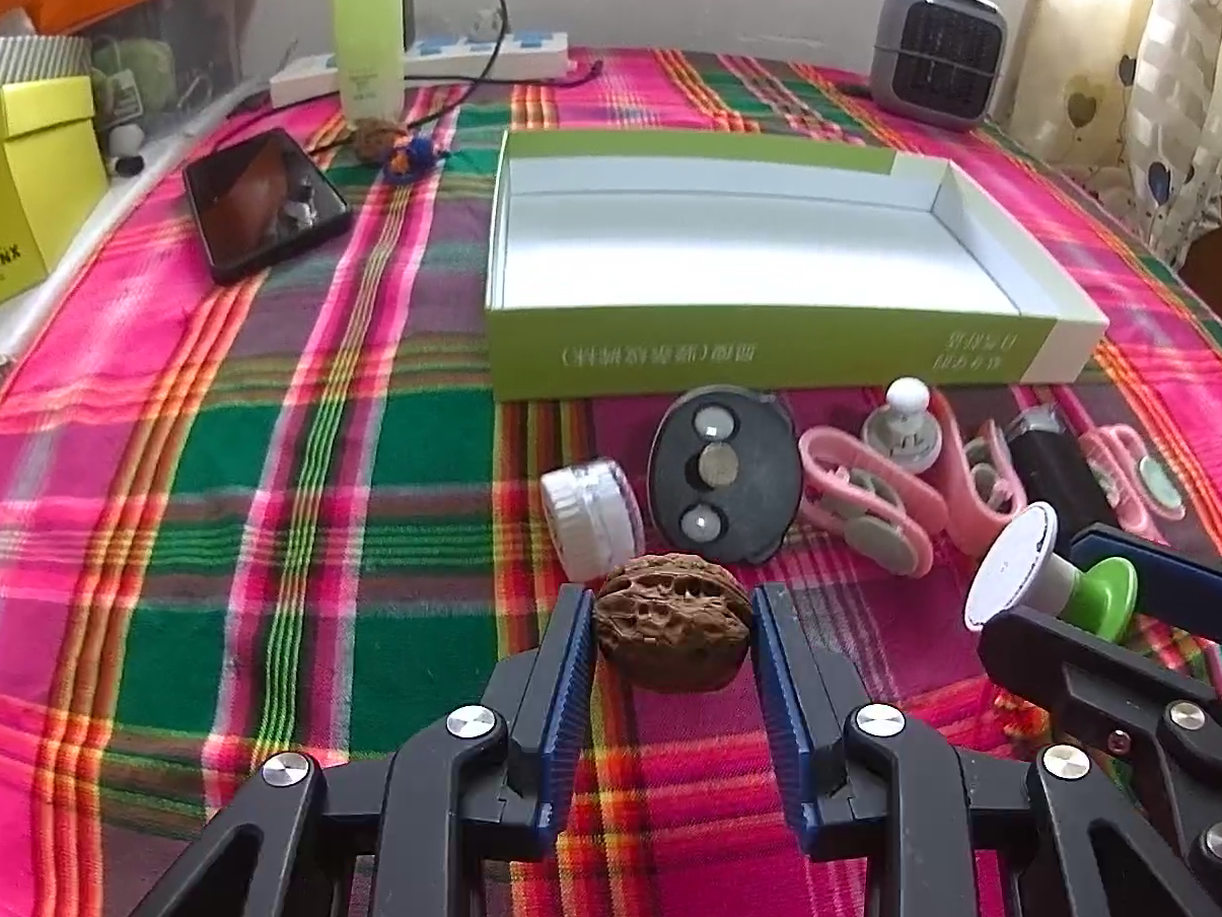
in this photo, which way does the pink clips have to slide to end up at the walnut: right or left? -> left
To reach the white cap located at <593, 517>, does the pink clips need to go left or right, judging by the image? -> left
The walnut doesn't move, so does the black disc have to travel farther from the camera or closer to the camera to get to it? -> closer
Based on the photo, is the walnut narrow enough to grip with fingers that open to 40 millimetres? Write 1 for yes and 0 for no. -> 1
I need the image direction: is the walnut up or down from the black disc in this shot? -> down
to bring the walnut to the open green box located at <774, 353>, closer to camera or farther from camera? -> farther
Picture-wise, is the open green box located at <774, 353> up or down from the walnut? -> up
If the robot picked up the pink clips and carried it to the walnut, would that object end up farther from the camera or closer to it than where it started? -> closer
